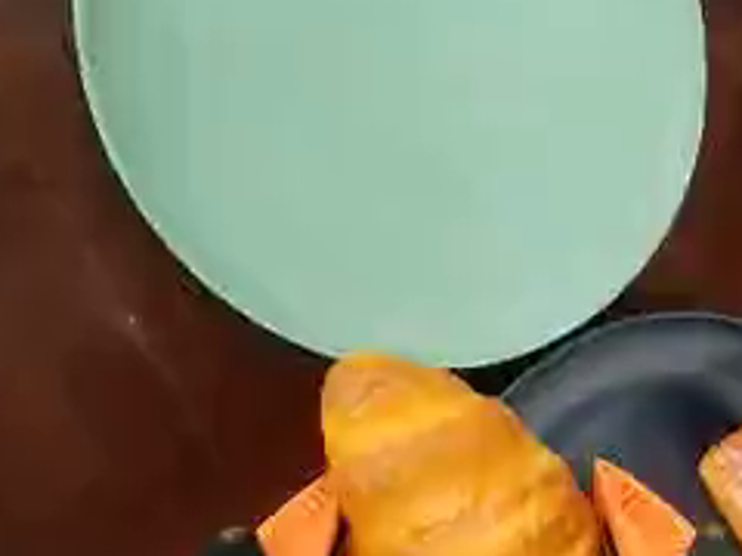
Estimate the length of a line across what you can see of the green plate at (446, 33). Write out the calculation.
Actual size ≈ 25.2 cm
Endpoints: (78, 33), (700, 33)
Size in pixels = 700 - 78 = 622 px
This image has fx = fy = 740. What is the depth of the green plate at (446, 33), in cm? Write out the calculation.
Distance from the camera = focal length × actual size / size in pixels = 740 × 25.2 / 622 = 30.0 cm
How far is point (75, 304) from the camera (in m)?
0.275
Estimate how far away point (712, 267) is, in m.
0.367
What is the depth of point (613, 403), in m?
0.345
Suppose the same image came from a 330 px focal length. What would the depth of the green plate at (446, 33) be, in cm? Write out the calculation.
Distance from the camera = focal length × actual size / size in pixels = 330 × 25.2 / 622 = 13.4 cm
